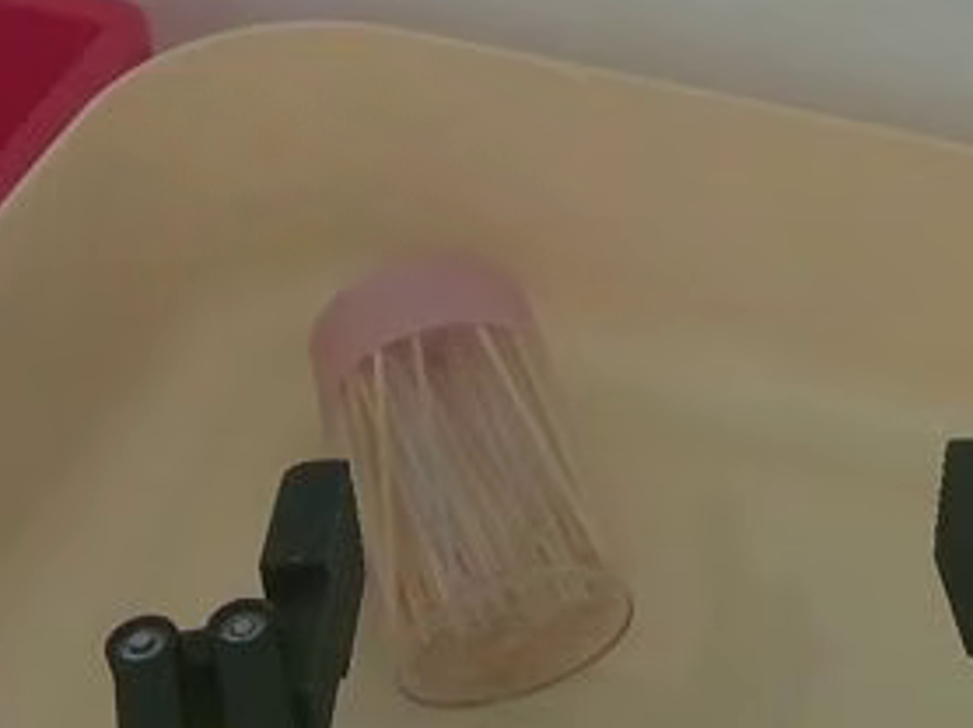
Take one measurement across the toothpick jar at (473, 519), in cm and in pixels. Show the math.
Real span ≈ 9.4 cm
Edge pixels: (389, 264), (531, 692)
Span in pixels = √((531 - 389)² + (692 - 264)²) = 451 px
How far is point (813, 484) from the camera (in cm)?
32.4
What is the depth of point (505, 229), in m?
0.327
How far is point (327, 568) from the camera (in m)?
0.158
